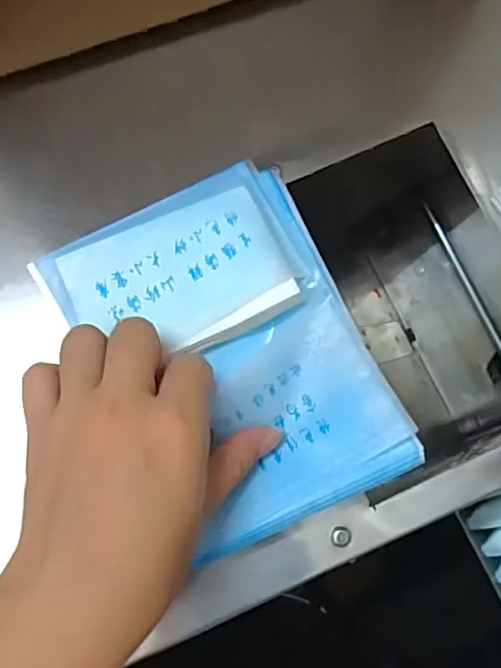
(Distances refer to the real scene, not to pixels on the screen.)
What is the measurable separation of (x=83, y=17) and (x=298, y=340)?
264mm

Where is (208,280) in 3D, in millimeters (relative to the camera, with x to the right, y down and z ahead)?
(-20, -25, 273)

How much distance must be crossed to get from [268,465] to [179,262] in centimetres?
10.5

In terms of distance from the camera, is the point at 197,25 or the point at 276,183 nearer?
the point at 276,183

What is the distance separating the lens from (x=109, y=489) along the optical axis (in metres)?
0.198

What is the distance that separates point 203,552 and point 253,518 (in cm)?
2.6

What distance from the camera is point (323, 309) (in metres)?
0.272

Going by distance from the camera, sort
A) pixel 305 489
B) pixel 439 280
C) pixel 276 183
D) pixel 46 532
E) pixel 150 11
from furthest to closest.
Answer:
pixel 439 280, pixel 150 11, pixel 276 183, pixel 305 489, pixel 46 532

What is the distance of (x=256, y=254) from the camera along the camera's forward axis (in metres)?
0.273

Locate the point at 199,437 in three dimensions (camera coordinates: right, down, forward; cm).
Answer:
(-1.9, 3.9, 21.5)

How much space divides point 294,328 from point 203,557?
4.37 inches

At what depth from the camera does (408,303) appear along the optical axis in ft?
1.559

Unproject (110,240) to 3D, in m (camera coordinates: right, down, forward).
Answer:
(-0.068, -0.045, 0.281)

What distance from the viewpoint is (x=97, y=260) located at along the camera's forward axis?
10.90 inches

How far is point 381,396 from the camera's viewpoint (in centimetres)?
26.6

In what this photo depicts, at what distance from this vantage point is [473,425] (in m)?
0.382

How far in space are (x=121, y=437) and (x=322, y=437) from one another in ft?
0.334

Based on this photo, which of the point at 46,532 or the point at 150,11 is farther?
the point at 150,11

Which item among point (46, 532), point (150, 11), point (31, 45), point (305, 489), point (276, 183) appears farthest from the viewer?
point (150, 11)

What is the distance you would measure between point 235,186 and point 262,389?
0.103 m

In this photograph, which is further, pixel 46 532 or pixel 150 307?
pixel 150 307

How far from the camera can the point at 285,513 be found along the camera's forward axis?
0.845 ft

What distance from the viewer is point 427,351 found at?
1.541ft
